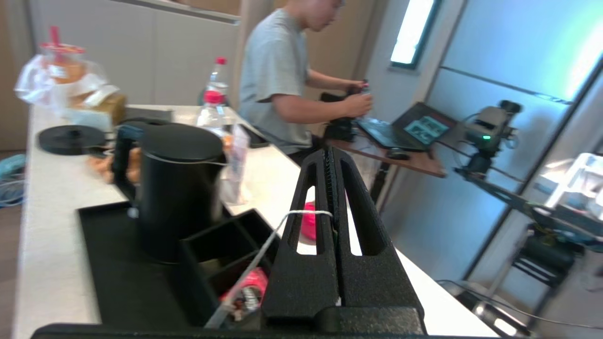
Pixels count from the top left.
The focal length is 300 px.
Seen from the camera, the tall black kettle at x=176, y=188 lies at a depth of 17 inches.
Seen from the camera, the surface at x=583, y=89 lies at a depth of 45 inches.
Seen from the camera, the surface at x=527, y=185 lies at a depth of 51 inches.
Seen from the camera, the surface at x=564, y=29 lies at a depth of 46 inches.
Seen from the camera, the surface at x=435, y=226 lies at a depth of 64 inches.
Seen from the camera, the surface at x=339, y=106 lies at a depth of 45 inches.
